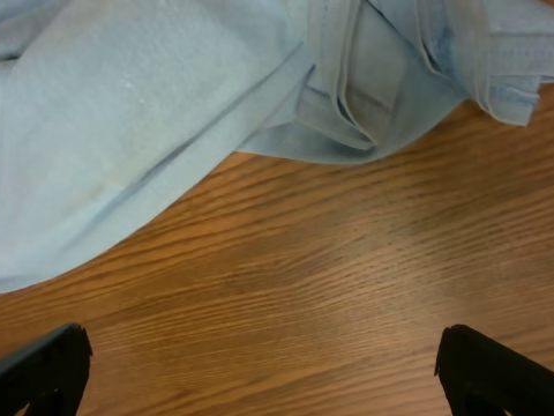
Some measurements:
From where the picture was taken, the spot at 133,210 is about 0.23 metres away.
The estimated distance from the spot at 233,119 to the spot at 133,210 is 0.10 metres.
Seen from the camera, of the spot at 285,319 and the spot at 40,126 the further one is the spot at 285,319.
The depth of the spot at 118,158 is 0.19 metres.
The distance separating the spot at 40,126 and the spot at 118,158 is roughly 0.04 metres.
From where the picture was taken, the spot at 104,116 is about 0.17 metres away.
